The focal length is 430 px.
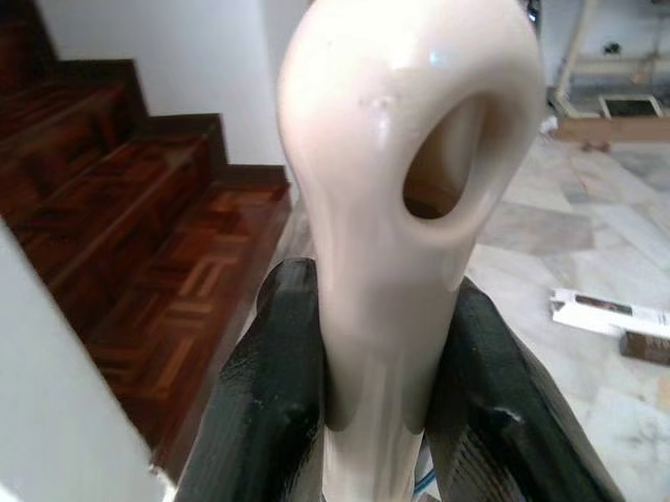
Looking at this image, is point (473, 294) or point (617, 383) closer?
point (473, 294)

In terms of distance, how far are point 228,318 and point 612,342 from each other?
0.865 m

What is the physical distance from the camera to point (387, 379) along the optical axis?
0.216ft

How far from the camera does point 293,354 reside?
6.3cm

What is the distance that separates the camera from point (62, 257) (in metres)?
0.819

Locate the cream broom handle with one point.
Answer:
(403,188)

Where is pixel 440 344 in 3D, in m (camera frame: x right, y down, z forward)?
(0.016, 0.015, 0.067)

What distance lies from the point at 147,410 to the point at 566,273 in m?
1.078

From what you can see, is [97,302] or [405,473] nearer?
[405,473]

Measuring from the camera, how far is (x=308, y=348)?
0.212ft

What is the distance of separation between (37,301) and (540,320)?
101.2cm

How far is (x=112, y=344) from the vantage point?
835 mm

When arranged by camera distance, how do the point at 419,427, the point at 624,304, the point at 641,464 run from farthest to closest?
the point at 624,304
the point at 641,464
the point at 419,427

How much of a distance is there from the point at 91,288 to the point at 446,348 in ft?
3.033

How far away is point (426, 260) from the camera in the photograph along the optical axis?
55 millimetres

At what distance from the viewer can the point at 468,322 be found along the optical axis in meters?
0.072

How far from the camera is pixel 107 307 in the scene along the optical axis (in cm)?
88.9

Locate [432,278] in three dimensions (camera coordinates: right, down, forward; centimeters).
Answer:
(1.2, 0.4, 5.6)
